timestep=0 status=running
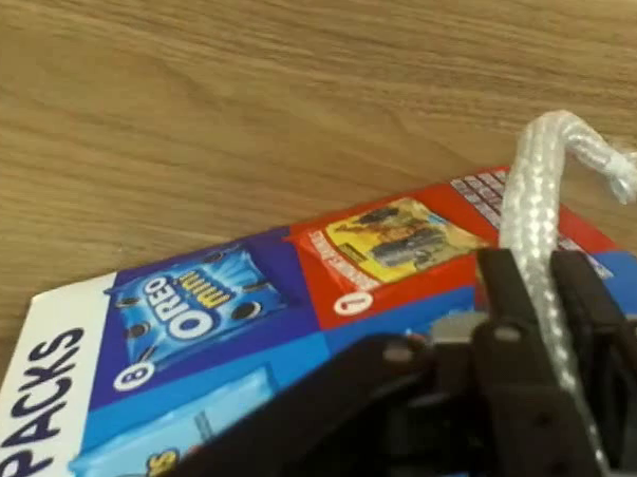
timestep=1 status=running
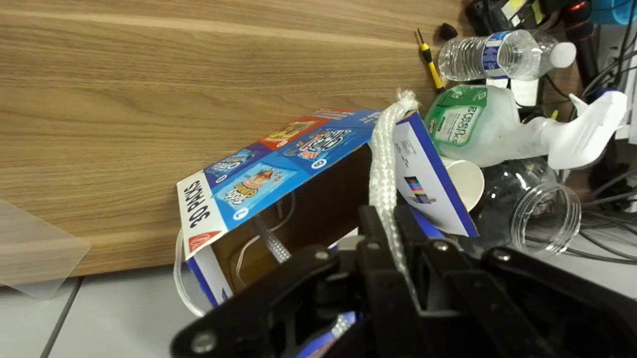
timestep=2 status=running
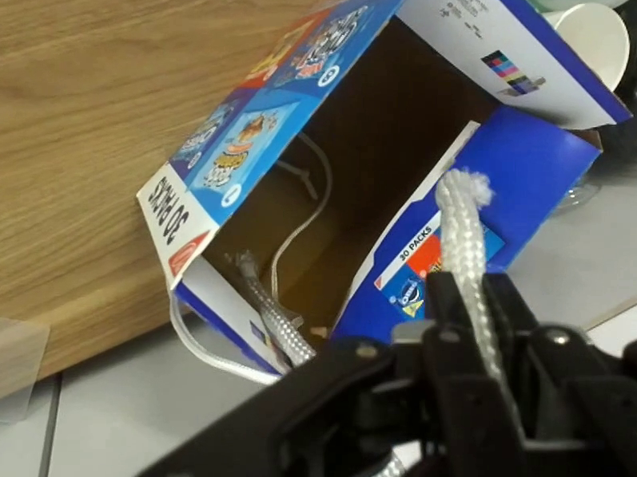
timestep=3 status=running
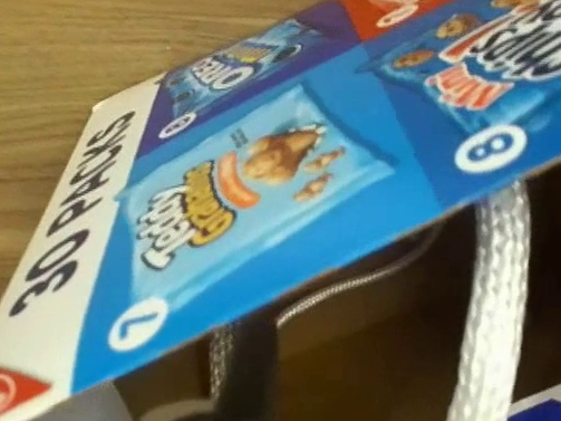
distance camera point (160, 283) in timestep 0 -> 34.9 centimetres
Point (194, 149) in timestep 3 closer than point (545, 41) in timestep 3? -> no
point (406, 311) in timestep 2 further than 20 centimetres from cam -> yes
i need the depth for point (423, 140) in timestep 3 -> 17.2 centimetres
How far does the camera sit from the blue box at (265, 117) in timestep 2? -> 34.4 centimetres
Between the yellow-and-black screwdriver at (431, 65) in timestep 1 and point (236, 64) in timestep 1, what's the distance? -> 29.2 centimetres
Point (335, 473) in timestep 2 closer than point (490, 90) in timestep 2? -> yes
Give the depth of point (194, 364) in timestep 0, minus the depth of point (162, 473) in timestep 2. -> 18.3 centimetres
